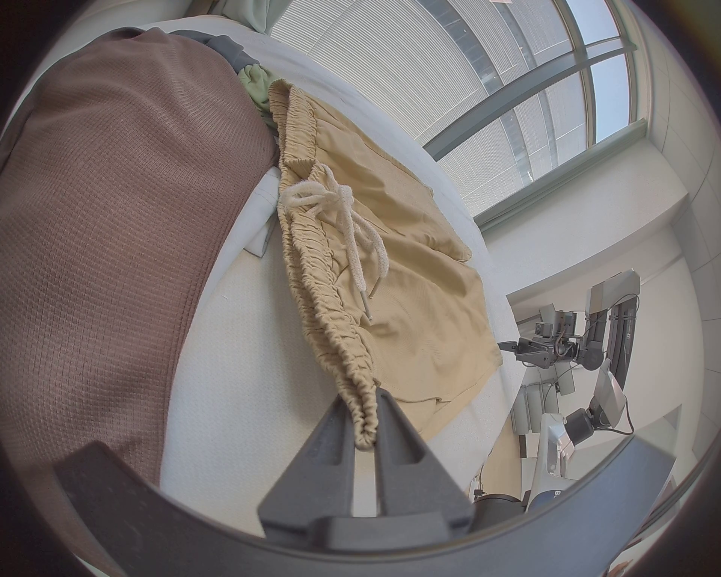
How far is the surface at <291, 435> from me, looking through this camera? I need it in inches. The surface at <291, 435> sits about 3.5 inches away.
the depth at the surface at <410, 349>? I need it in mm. Its depth is about 183 millimetres.
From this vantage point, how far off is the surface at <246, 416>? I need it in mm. The camera is 79 millimetres from the surface at <246, 416>.
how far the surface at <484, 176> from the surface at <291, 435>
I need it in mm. 2069 millimetres or so.
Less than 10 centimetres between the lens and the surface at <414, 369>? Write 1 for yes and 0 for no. 0
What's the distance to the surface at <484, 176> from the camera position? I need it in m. About 1.416 metres.
